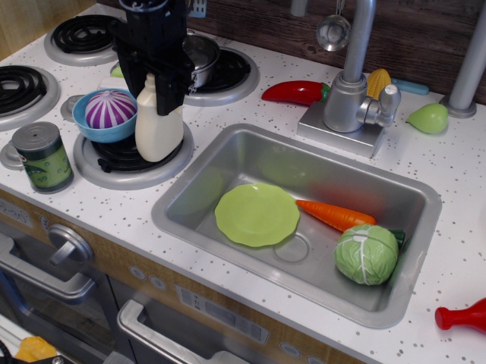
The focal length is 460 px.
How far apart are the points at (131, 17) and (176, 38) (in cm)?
4.5
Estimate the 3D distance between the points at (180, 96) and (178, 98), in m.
0.003
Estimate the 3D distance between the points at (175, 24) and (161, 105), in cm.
7.6
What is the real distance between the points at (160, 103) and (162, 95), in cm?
1.5
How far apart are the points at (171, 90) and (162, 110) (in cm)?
3.3
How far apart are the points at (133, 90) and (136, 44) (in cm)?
6.8
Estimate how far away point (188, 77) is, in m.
0.400
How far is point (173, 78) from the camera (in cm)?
40.7
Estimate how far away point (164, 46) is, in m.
0.404
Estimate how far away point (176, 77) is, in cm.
41.0
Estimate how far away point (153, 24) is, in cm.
37.7
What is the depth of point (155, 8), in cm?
36.3
